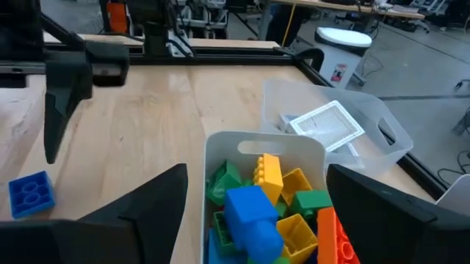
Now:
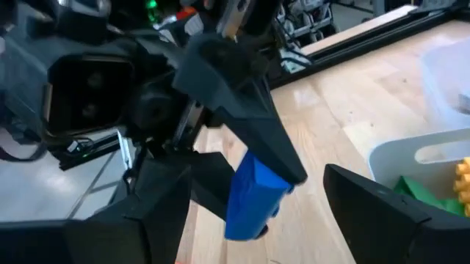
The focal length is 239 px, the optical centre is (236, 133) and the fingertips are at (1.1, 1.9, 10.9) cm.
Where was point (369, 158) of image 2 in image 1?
[206, 140]
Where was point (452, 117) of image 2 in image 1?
[267, 128]
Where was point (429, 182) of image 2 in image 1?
[241, 166]
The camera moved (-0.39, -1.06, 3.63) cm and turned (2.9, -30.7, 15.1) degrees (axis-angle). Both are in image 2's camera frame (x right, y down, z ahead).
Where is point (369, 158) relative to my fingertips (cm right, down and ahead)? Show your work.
In image 1: (206, 140)
Lens distortion: small
Without the rotation = (206, 140) rotated by (-2.9, 30.7, -15.1) degrees = (344, 143)
Shift in x = 344 - 369 = -25 px
Pixels from centre = 344 - 236 = 108 px
Depth = (focal length × move right - pixels from centre × move ahead) / shift = (239 × (-0.39) - 108 × 3.63) / (-25) = (-93.21 - 392.04) / (-25) = -485.25 / (-25) = 19.4 cm
Right of the camera = (x - centre x) × depth / focal length = (369 - 236) × 19.4 / 239 = 10.8 cm
Down from the camera = (y - centre y) × depth / focal length = (158 - 133) × 19.4 / 239 = 2.0 cm
From the fingertips = (right, down, depth) - fingertips = (10.8, 2.0, 19.4) - (1.1, 1.9, 10.9) = (9.7, 0.1, 8.5) cm
Between the fingers? no
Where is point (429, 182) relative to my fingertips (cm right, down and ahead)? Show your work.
In image 1: (241, 166)
Lens distortion: small
Without the rotation = (241, 166) rotated by (-2.9, 30.7, -15.1) degrees = (397, 164)
Shift in x = 397 - 429 = -32 px
Pixels from centre = 397 - 236 = 161 px
Depth = (focal length × move right - pixels from centre × move ahead) / shift = (239 × (-0.39) - 161 × 3.63) / (-32) = (-93.21 - 584.43) / (-32) = -677.64 / (-32) = 21.2 cm
Right of the camera ≈ 17.3 cm
Down from the camera ≈ 4.5 cm
From the fingertips = (right, down, depth) - fingertips = (17.3, 4.5, 21.2) - (1.1, 1.9, 10.9) = (16.2, 2.6, 10.3) cm
Between the fingers? no
